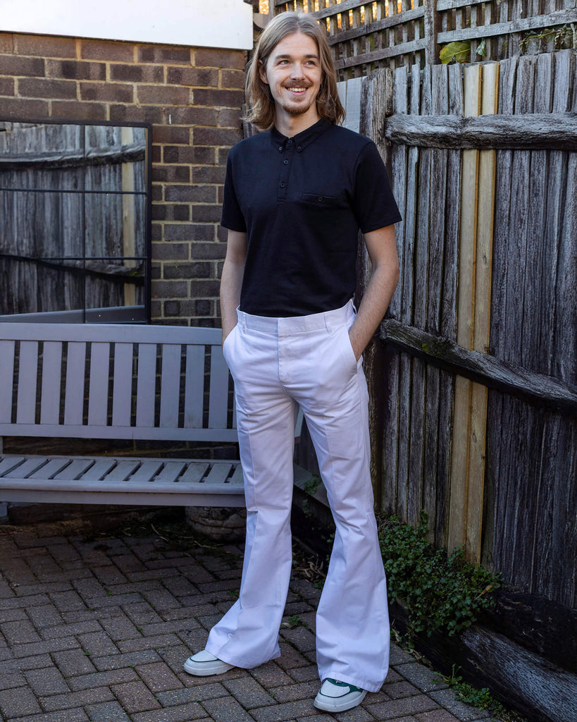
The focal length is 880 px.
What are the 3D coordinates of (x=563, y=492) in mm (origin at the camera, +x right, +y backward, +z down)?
(896, -2863, 427)

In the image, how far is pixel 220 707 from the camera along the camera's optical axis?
3096 mm

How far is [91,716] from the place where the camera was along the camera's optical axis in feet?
9.95

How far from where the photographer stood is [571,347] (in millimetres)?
2791

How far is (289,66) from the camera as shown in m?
2.96

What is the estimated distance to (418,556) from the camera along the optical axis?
11.5 ft

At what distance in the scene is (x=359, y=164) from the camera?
293cm

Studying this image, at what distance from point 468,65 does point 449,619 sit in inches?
79.8

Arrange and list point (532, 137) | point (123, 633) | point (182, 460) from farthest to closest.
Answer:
point (182, 460), point (123, 633), point (532, 137)

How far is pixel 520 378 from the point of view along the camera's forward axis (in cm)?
296

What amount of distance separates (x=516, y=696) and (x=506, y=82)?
6.86 feet

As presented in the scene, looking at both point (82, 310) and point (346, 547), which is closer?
point (346, 547)

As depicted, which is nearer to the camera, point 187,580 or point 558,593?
point 558,593

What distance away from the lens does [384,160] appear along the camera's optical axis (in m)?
3.68

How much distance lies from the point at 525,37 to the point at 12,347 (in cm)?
381

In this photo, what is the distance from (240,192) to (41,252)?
7.30 feet

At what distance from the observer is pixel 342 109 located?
317cm

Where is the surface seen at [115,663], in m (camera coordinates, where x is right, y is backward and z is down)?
(-0.67, -3.41, 1.17)

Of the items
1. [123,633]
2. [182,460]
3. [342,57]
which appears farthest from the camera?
[342,57]

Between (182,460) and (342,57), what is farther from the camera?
(342,57)

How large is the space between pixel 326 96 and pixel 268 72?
0.71 ft

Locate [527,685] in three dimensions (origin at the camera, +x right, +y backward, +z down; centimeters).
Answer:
(81, -297, 110)

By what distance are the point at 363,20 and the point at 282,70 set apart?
4.69 meters
